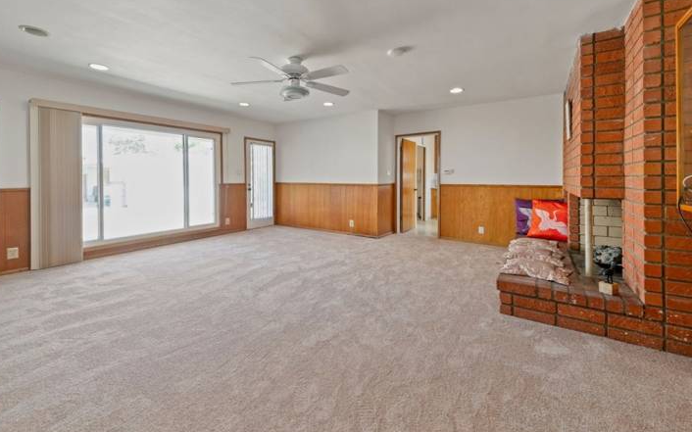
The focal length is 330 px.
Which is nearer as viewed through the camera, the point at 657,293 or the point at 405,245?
the point at 657,293

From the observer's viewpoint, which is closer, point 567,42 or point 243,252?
point 567,42

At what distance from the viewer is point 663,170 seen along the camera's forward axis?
2121 mm

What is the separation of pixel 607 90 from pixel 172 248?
564 centimetres

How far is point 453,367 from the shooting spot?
190 centimetres

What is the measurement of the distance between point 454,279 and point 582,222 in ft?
4.80

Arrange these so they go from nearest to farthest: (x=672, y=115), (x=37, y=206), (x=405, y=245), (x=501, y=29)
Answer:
1. (x=672, y=115)
2. (x=501, y=29)
3. (x=37, y=206)
4. (x=405, y=245)

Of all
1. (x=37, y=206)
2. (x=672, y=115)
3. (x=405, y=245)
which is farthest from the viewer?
(x=405, y=245)

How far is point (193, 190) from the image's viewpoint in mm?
5969

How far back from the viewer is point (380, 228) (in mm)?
6250

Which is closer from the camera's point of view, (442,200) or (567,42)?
(567,42)

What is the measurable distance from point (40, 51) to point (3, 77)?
1.02 meters

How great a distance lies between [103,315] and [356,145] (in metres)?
4.87

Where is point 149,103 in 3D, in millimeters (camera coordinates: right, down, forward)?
(-3123, -1785, 5004)

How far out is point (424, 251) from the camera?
499cm

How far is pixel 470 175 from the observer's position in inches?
226

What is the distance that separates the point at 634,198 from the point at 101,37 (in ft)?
14.8

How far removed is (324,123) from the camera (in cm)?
677

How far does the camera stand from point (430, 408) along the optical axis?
156 centimetres

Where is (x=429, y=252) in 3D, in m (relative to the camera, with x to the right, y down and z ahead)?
(1.24, 0.54, 4.93)

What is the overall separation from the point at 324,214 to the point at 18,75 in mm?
4976

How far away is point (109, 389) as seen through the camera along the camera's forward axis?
163 cm

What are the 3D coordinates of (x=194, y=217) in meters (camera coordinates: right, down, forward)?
(-2.87, 0.04, 6.00)
